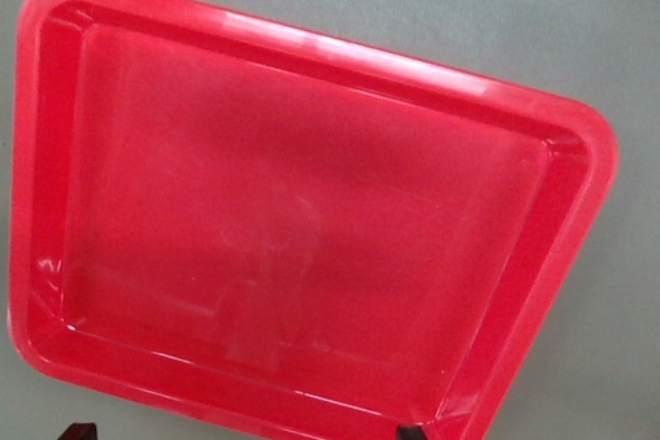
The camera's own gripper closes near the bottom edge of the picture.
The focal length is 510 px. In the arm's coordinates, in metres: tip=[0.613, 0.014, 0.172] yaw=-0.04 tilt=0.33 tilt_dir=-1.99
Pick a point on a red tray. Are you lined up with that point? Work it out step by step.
Red tray: pixel (289, 234)
Spot straight below the gripper: (297, 235)
Gap right in the image ~ -0.005 m
Gap up in the image ~ 0.001 m
Image right, in the arm's axes = (cos(yaw), sin(yaw)) = (cos(-0.04), sin(-0.04)) = (0.999, -0.040)
Image up, in the arm's axes = (-sin(yaw), cos(yaw)) = (0.040, 0.999)
Move = gap right * image right + gap up * image up = -0.005 * (0.999, -0.040) + 0.001 * (0.040, 0.999) = (-0.005, 0.001) m
Goal = tip + move = (0.613, 0.014) + (-0.005, 0.001) = (0.608, 0.015) m
Length of the move = sqrt((-0.005)**2 + 0.001**2) = 0.005 m
Lined up (within 0.02 m)? 0.005 < 0.02, so yes
